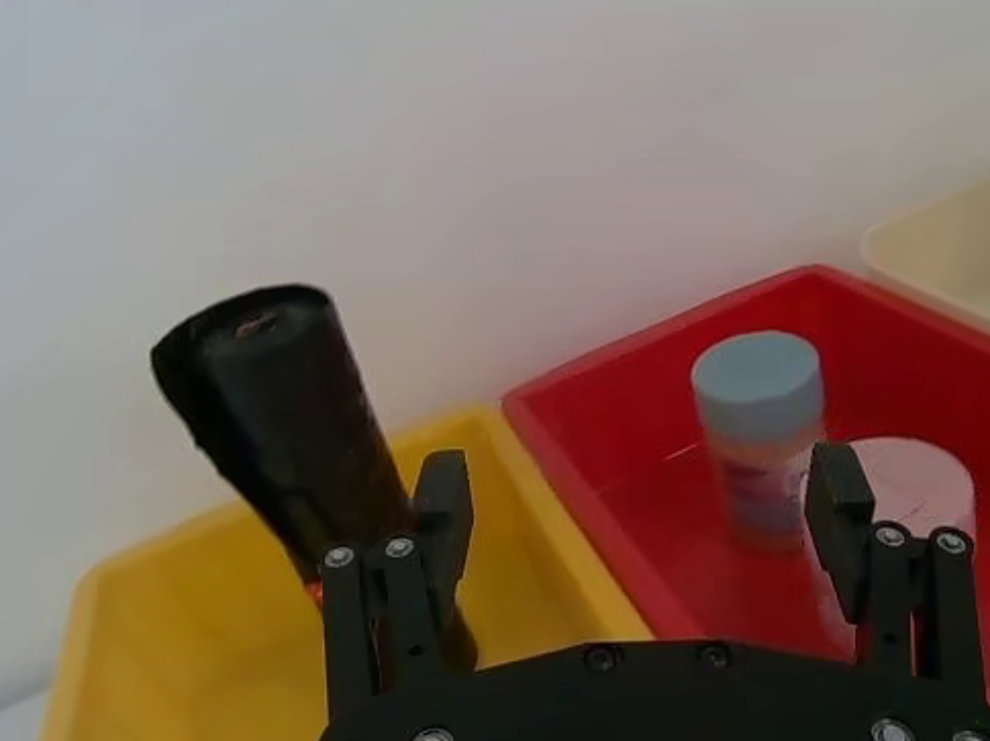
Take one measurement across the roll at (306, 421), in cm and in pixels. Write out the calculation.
True span ≈ 5.0 cm
Opposite edges: (224, 477), (363, 384)
Span in the image = √((363 - 224)² + (477 - 384)²) = 167 px
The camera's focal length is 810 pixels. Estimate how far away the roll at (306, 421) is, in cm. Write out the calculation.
Distance = focal length × true span / span in the image = 810 × 5.0 / 167 = 24.3 cm
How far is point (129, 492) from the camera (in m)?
0.344
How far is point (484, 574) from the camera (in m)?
0.362
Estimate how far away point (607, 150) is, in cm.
37.7
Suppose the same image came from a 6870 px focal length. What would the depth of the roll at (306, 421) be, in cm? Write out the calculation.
Distance = focal length × true span / span in the image = 6870 × 5.0 / 167 = 205.7 cm
